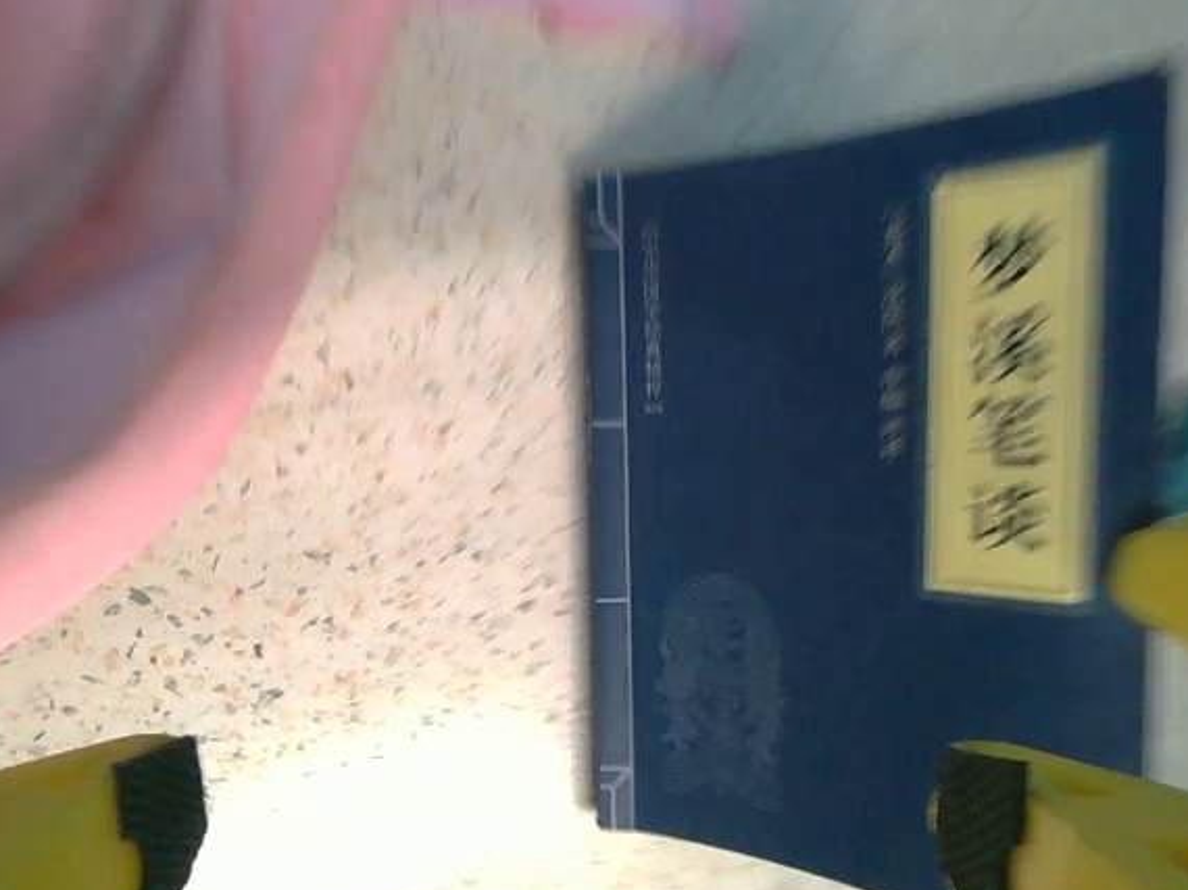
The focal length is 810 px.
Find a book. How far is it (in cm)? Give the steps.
Position in the image: (863, 505)
Endpoints: (586, 504), (1153, 489)
Apparent size = sqrt((1153 - 586)^2 + (504 - 489)^2) = 567 px
True size ≈ 13.3 cm
Distance from the camera = focal length * true size / apparent size = 810 * 13.3 / 567 = 19.0 cm
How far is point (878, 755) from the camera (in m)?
0.195
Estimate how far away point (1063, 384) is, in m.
0.166
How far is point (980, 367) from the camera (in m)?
0.175
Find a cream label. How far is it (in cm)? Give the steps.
Position in the image: (1016, 374)
Endpoints: (1007, 599), (1019, 160)
Apparent size = sqrt((1019 - 1007)^2 + (599 - 160)^2) = 439 px
True size ≈ 9.3 cm
Distance from the camera = focal length * true size / apparent size = 810 * 9.3 / 439 = 17.2 cm
